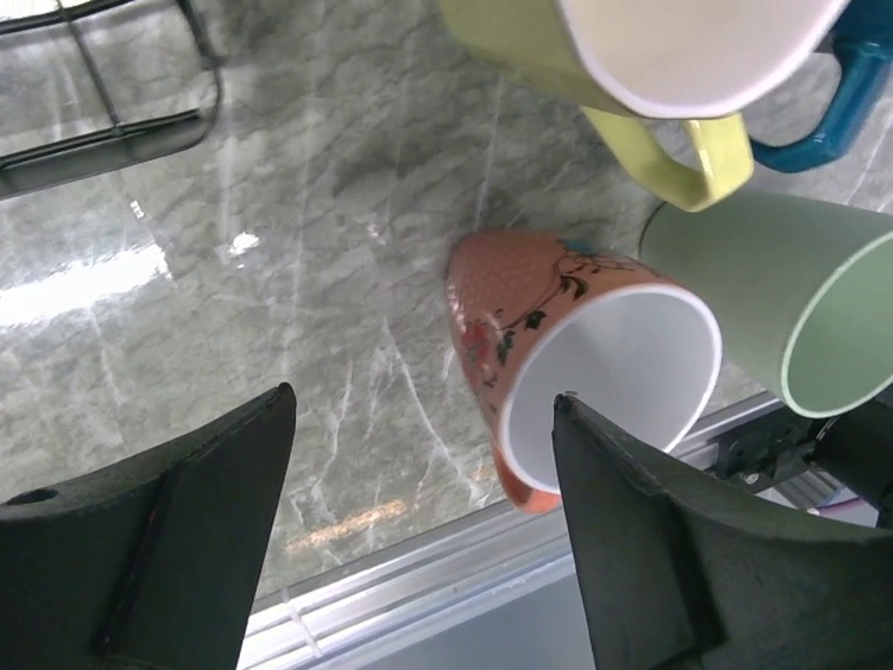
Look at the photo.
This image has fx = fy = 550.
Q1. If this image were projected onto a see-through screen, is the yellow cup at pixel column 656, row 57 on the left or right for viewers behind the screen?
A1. left

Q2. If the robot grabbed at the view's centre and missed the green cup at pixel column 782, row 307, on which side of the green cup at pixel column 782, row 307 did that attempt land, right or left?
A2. left

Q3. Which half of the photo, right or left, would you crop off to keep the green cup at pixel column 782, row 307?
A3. left

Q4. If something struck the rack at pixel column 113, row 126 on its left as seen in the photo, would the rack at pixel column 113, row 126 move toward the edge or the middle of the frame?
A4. the middle

